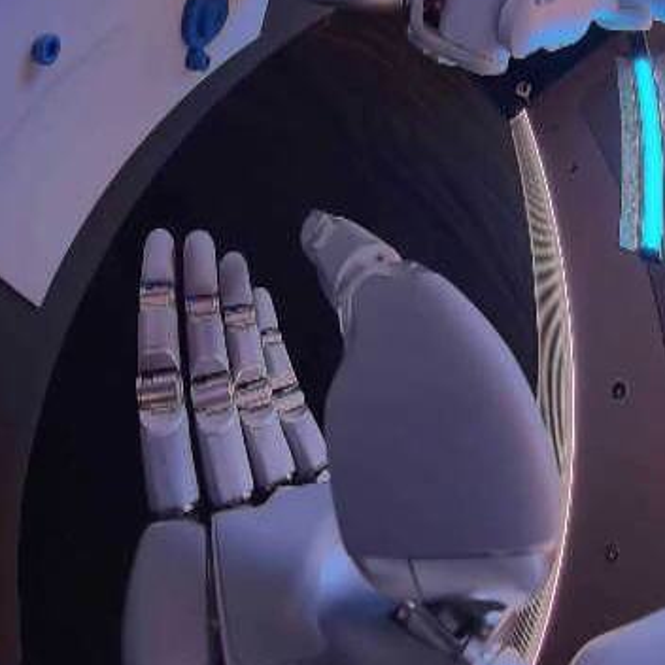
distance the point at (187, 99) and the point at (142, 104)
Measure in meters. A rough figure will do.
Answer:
0.08 m
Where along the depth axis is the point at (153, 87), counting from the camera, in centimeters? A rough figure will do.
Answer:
16 cm
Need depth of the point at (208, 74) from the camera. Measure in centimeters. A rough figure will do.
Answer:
23 cm
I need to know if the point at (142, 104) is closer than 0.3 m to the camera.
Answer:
Yes
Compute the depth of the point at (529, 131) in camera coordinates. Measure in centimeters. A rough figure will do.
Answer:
175 cm
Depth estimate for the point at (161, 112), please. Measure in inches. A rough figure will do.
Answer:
7 in
